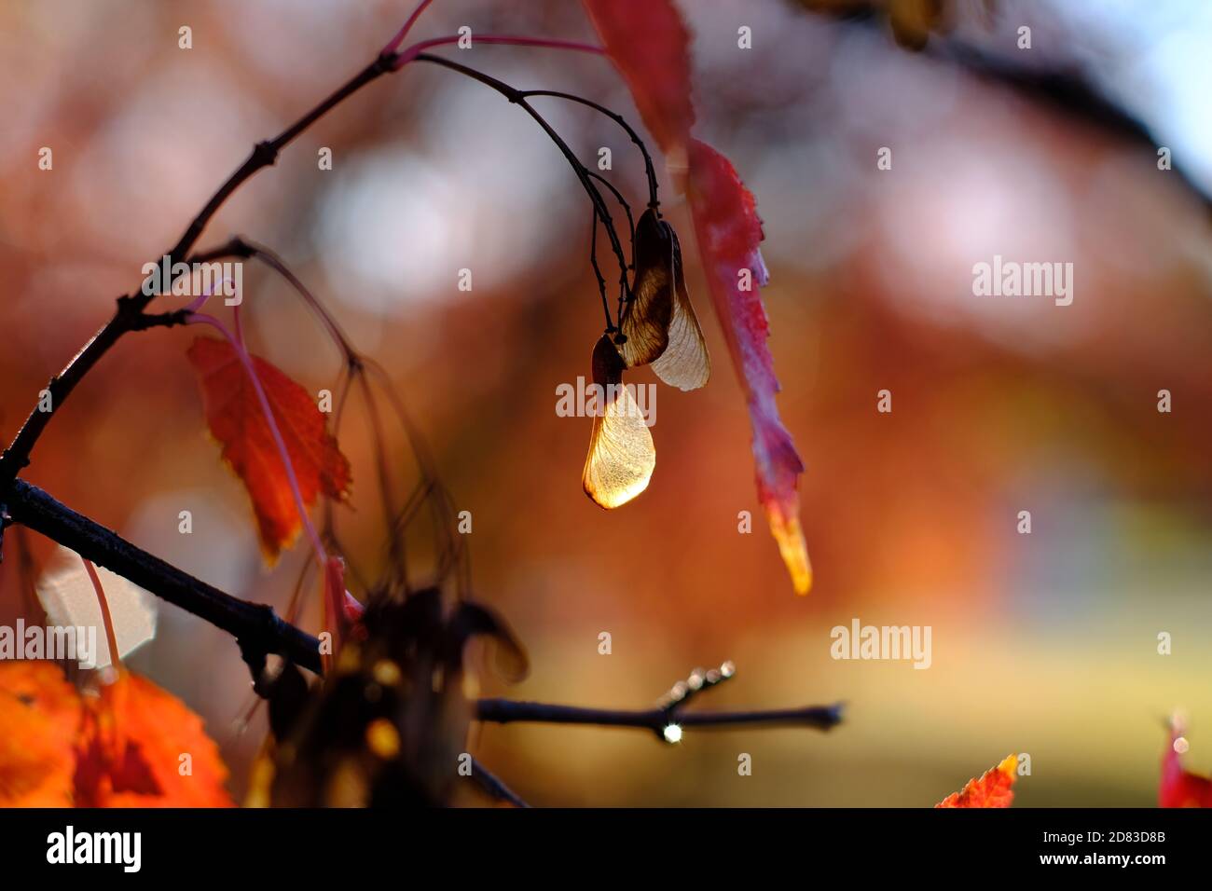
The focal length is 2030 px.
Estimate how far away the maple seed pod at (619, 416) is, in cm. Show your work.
Endpoints: (611, 336), (597, 505)
Actual size ≈ 2.5 cm
Size in the image = √((611 − 597)² + (505 − 336)²) = 170 px
Depth = focal length × actual size ÷ size in the image = 2030 × 2.5 ÷ 170 = 29.9 cm
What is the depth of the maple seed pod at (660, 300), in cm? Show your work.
Endpoints: (646, 208), (695, 390)
Actual size ≈ 2.7 cm
Size in the image = √((695 − 646)² + (390 − 208)²) = 188 px
Depth = focal length × actual size ÷ size in the image = 2030 × 2.7 ÷ 188 = 29.2 cm
